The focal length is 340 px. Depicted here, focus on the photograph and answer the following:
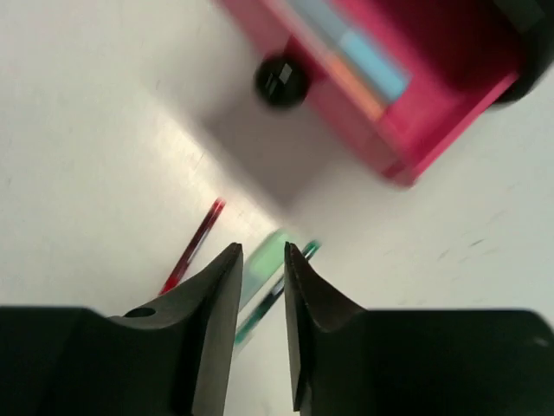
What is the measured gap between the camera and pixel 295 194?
32.3 centimetres

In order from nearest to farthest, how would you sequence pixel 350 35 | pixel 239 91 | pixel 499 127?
pixel 350 35 → pixel 239 91 → pixel 499 127

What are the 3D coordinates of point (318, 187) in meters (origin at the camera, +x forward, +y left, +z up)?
(0.329, -0.040, 0.025)

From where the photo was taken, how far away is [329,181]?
0.33m

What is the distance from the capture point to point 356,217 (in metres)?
0.34

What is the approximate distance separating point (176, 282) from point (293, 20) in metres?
0.22

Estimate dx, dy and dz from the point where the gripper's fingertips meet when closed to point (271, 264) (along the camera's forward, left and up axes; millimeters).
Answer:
(157, -1, -30)

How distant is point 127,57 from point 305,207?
21.0cm

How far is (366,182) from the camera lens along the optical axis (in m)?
0.34

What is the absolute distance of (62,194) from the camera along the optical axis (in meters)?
0.28

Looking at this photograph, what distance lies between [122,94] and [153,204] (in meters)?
0.10

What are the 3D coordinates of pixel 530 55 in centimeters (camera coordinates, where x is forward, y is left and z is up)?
(17.4, -13.2, 8.2)

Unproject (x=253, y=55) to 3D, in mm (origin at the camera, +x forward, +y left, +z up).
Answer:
(325, 23, 151)

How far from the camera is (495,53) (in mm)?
184

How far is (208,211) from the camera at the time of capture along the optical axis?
0.30 metres

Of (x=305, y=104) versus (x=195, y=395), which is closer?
(x=195, y=395)

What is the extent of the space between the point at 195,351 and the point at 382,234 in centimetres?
29.7

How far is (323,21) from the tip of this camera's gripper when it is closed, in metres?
0.12

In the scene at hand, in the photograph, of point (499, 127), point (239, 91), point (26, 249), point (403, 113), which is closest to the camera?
point (403, 113)

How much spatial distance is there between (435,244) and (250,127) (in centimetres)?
22.5

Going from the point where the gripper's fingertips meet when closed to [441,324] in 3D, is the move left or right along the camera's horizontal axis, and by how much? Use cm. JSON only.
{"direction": "right", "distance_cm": 2.3}

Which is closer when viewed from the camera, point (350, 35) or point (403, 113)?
point (350, 35)

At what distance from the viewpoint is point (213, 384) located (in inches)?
3.49

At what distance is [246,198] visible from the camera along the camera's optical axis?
1.022ft

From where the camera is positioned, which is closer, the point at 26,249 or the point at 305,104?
the point at 26,249

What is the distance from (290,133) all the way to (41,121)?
0.701 feet

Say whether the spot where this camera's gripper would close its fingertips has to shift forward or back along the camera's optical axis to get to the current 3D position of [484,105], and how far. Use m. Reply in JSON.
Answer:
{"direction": "forward", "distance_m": 0.033}
